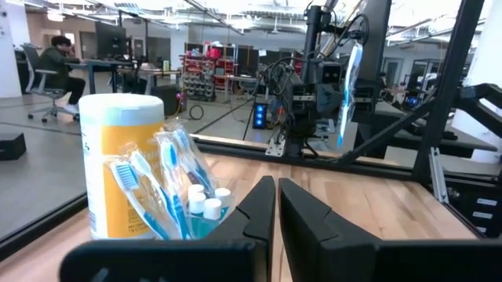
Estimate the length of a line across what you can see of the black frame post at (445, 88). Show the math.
True size ≈ 4.5 cm
Opposite edges: (438, 86), (456, 92)
Size in the image = √((456 - 438)² + (92 - 86)²) = 19 px
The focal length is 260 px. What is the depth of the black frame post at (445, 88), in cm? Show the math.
Distance from the camera = focal length × true size / size in the image = 260 × 4.5 / 19 = 61.6 cm
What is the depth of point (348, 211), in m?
0.51
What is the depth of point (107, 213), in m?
0.36
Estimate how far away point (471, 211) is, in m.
0.65
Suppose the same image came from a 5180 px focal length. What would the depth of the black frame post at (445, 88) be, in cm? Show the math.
Distance from the camera = focal length × true size / size in the image = 5180 × 4.5 / 19 = 1226.8 cm
